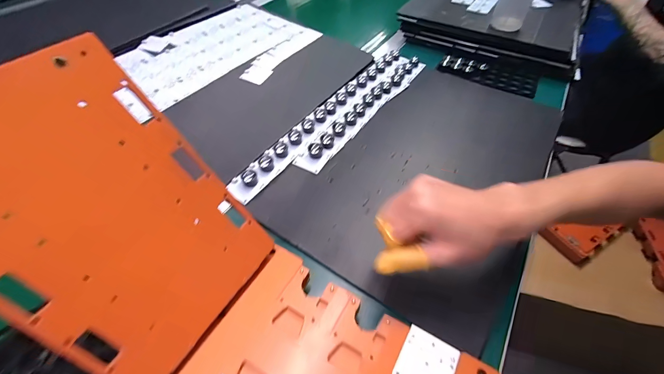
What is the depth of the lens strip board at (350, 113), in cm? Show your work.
Opposite edges: (406, 58), (307, 171)
Actual size ≈ 26.6 cm
Size in the image = √((406 - 307)² + (171 - 58)²) = 150 px
Focal length ≈ 310 px
Distance = focal length × actual size / size in the image = 310 × 26.6 / 150 = 55.0 cm
